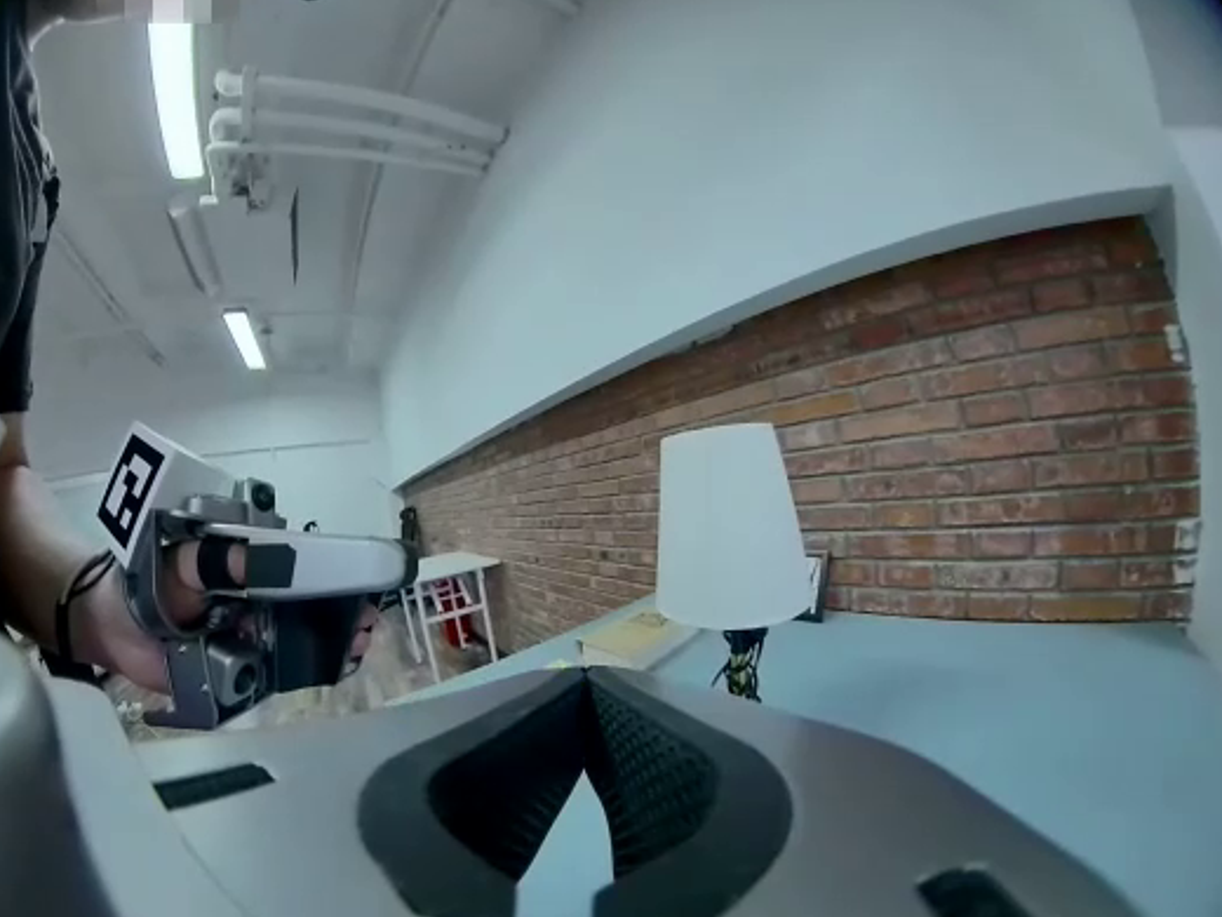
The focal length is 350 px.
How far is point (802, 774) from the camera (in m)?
0.050
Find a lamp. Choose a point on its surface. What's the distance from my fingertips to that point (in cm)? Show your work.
Where the fingertips would meet: pixel (578, 671), depth ≈ 10.7 cm
Lamp: pixel (727, 527), depth ≈ 29.3 cm
Ahead = object depth − fingertip depth = 29.3 − 10.7 = 18.6 cm
Right of the fingertips ≈ 11.5 cm
Down from the fingertips ≈ -3.3 cm
Straight-line distance = √(ahead² + right² + down²) = √(18.6² + 11.5² + (-3.3)²) = 22.1 cm
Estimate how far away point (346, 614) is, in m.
0.164
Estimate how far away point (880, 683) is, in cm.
42.7
